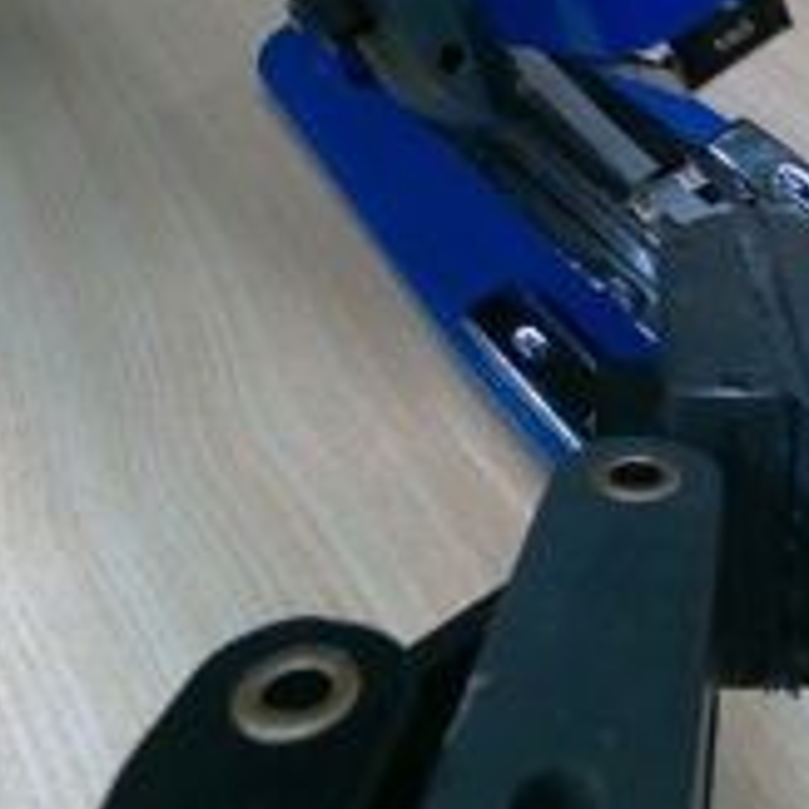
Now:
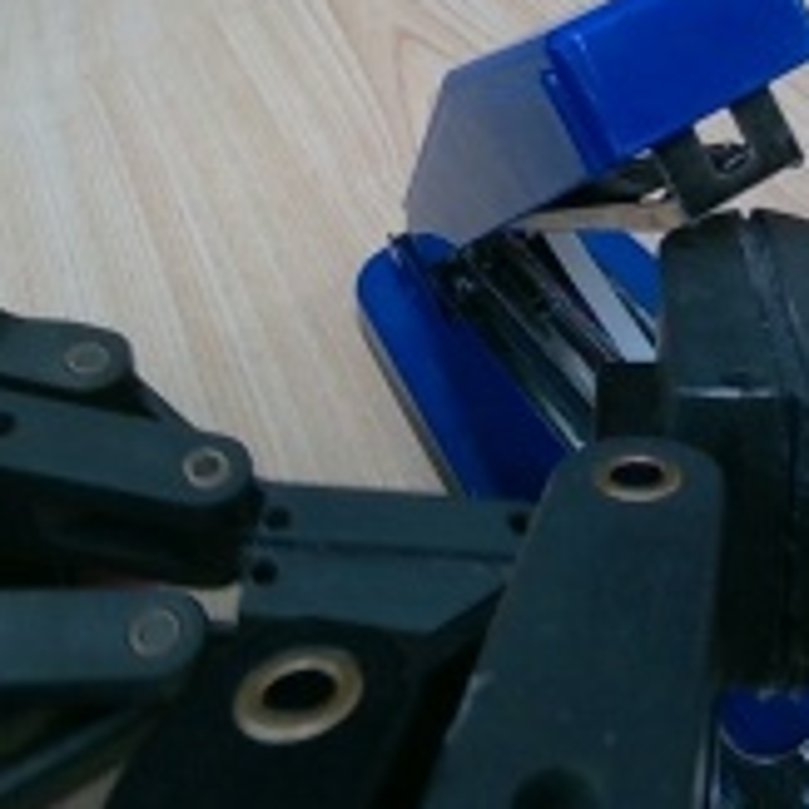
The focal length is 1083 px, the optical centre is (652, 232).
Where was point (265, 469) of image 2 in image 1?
[171, 253]
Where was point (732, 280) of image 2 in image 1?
on the gripper
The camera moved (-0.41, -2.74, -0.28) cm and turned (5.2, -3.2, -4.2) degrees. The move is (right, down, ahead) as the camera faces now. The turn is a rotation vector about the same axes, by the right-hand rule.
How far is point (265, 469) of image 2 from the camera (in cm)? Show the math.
Match in image 1: (171, 253)
Lens distortion: small
Without the rotation = (171, 253) rotated by (-5.2, 3.2, 4.2) degrees = (236, 318)
Disparity in y = 318 - 469 = -151 px
Pixels from centre = 318 - 232 = 86 px
Depth = (focal length * move down - pixels from centre * move ahead) / disparity = (1083 * (-2.74) - 86 * (-0.28)) / (-151) = (-2967.42 - (-24.08)) / (-151) = -2943.34 / (-151) = 19.5 cm
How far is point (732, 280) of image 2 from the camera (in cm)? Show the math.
Match in image 1: it moves with the camera, so can't triangulate
Estimated depth: about 9.8 cm
